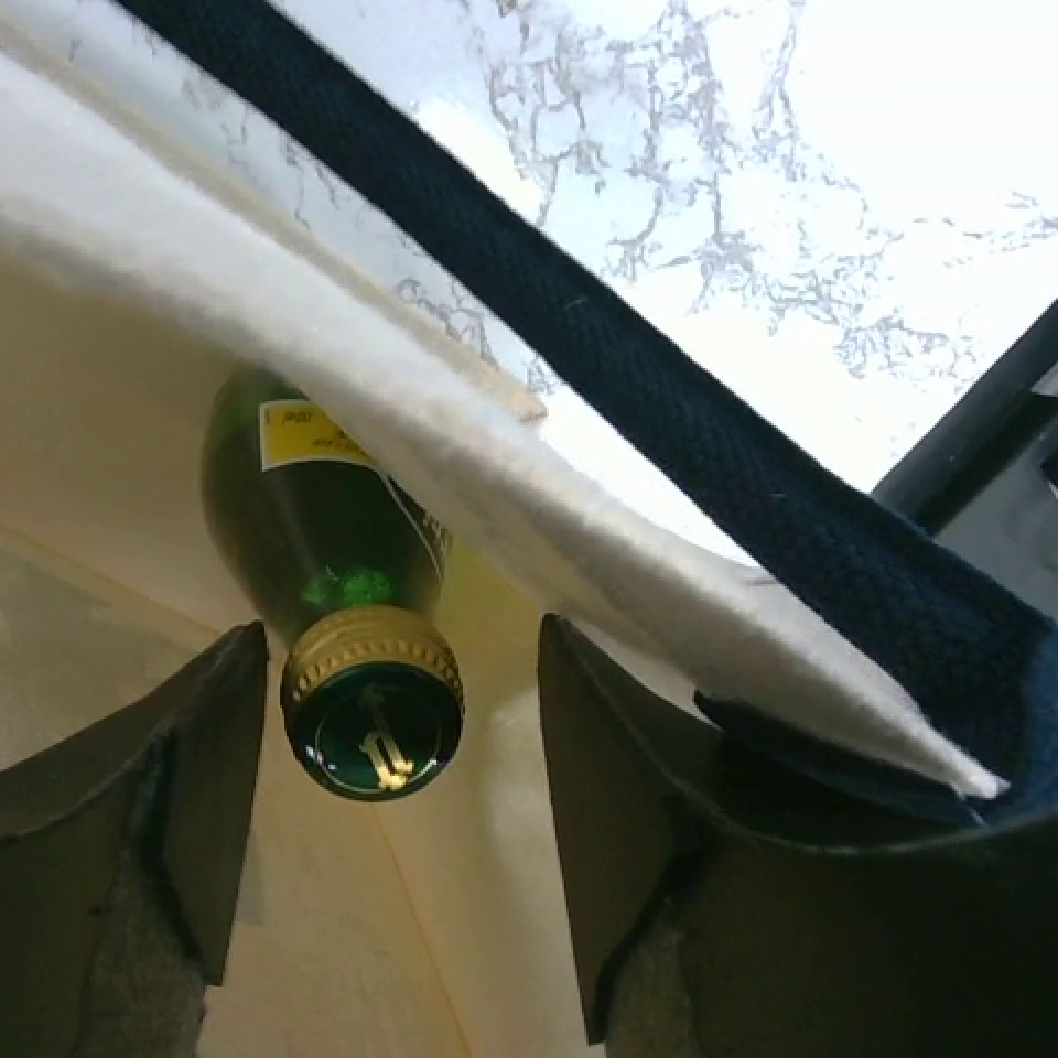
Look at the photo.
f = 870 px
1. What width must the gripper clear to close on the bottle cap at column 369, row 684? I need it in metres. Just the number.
0.027
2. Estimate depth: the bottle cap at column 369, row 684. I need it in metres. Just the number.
0.128
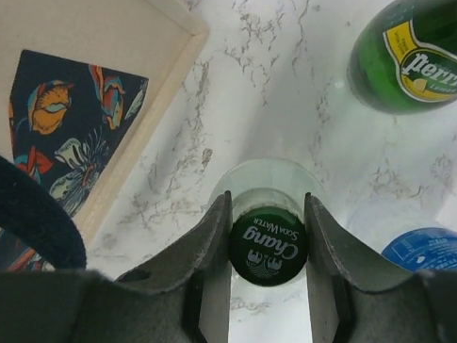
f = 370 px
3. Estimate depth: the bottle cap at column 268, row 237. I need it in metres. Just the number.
0.122
